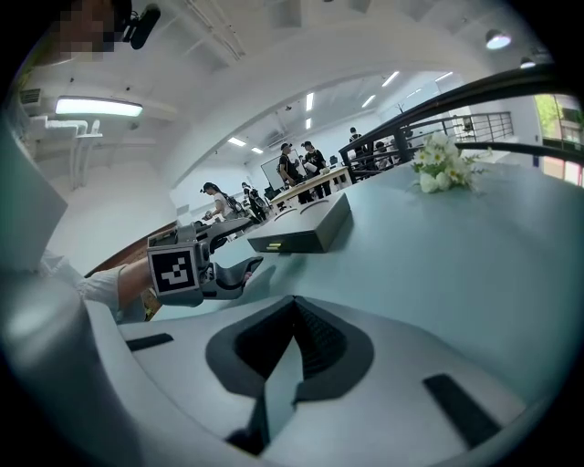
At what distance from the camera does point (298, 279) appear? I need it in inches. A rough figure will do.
8 inches

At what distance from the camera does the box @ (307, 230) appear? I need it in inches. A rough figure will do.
9 inches

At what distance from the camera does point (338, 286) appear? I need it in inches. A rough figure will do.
6 inches

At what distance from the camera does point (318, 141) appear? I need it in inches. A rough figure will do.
191 inches

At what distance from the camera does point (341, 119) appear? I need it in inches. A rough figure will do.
170 inches

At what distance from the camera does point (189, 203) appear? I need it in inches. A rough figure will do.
116 inches

